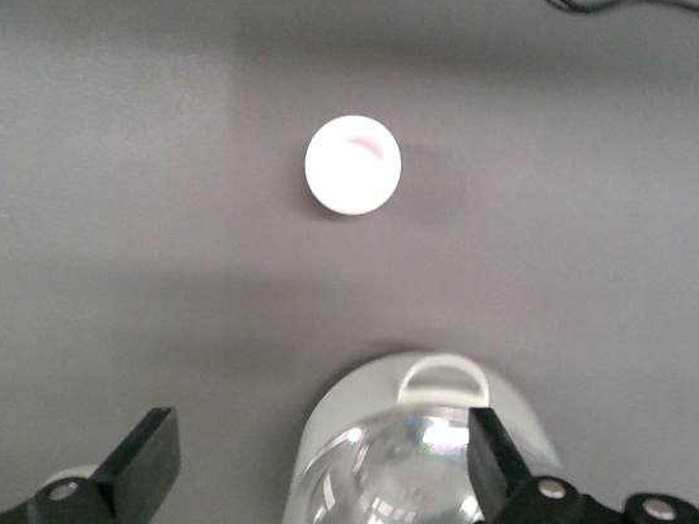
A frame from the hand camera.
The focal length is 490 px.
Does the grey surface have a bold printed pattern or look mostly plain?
It looks mostly plain.

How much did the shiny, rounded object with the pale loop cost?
Can't tell from the photo.

please estimate depth for the point located at 354,164
Answer in cm.
Roughly 46.2 centimeters from the viewpoint.

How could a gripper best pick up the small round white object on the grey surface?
Grip its opposite sides gently.

